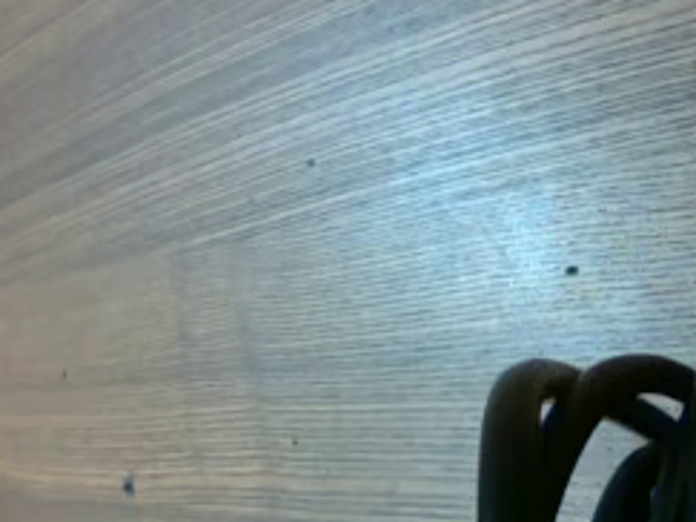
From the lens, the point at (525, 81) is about 26.1 centimeters away.
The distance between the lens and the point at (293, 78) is 32.8 centimeters.
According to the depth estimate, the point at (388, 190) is 29.8 centimeters from the camera.
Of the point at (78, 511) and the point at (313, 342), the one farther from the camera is the point at (78, 511).
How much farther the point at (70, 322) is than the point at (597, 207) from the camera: 18.9 centimeters.
